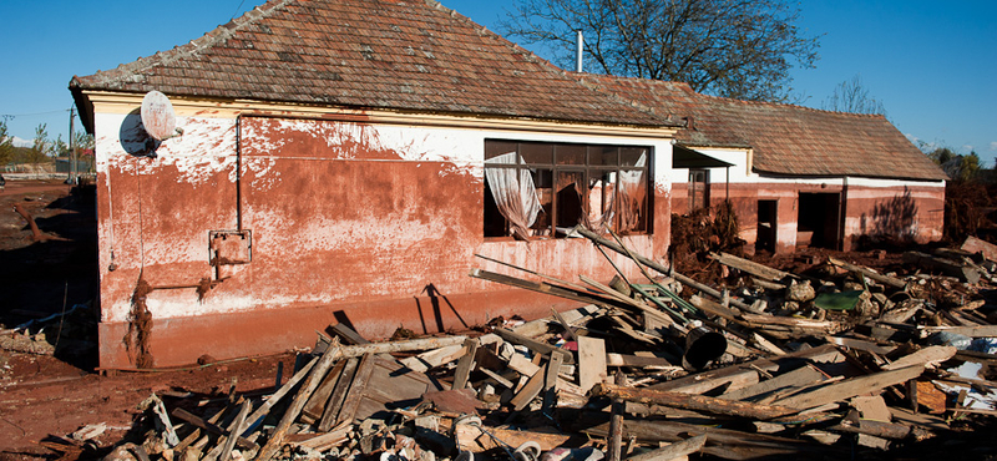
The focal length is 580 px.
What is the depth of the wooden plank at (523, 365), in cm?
630.1
